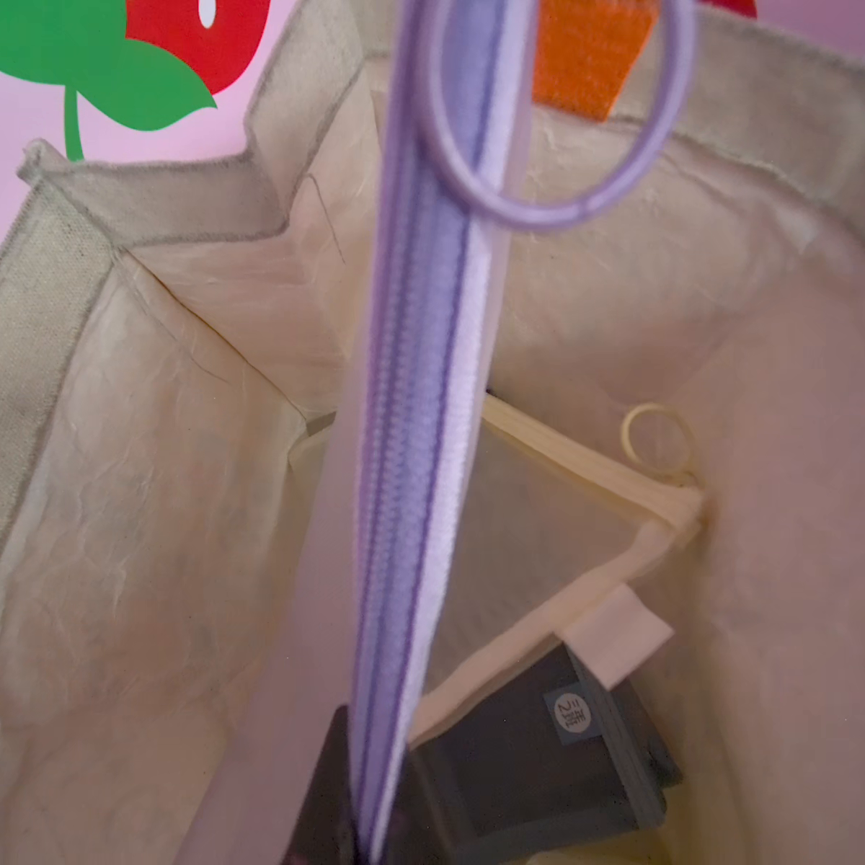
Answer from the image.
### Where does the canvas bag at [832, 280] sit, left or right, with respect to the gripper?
right

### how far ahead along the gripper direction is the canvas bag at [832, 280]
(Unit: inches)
2.1

